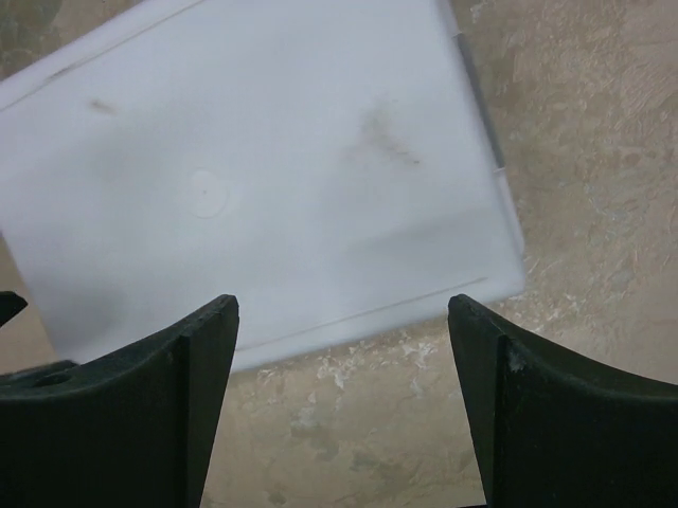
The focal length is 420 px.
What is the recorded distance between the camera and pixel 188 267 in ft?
0.708

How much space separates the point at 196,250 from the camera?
0.213 metres

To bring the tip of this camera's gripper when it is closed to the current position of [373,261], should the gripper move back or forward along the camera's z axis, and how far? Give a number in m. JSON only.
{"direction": "forward", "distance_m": 0.043}

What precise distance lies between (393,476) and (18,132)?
32.2 centimetres

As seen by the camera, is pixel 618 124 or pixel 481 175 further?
pixel 618 124

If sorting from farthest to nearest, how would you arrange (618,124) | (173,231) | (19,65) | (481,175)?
(19,65)
(618,124)
(173,231)
(481,175)

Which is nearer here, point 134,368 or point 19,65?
point 134,368

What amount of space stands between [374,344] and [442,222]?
5.25 inches

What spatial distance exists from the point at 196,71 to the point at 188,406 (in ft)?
0.533

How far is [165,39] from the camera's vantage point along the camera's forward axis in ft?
0.649

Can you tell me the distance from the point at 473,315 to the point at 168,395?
0.274 ft

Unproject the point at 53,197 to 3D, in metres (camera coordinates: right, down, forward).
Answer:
(-0.158, -0.034, 0.222)

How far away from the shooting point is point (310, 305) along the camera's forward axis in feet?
0.667

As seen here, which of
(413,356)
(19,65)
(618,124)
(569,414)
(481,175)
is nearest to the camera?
(569,414)

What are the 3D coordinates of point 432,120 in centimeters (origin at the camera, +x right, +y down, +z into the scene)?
(3.7, -5.9, 17.7)

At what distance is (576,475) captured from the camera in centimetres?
6.9

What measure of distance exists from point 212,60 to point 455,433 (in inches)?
10.79

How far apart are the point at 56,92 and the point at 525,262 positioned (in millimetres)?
281

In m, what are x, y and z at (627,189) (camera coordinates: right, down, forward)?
(0.165, -0.041, 0.241)

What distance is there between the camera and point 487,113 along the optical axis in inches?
9.83

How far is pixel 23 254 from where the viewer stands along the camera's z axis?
0.233 m

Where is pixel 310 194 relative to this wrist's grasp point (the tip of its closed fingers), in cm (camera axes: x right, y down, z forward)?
(-1.5, -4.6, 4.5)

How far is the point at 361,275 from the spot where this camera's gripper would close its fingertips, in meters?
0.047

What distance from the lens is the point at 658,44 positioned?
226 millimetres

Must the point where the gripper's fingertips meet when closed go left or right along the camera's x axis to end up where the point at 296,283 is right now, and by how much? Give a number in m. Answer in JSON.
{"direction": "left", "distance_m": 0.023}

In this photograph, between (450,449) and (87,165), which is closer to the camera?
(87,165)

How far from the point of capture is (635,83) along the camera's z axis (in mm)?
231
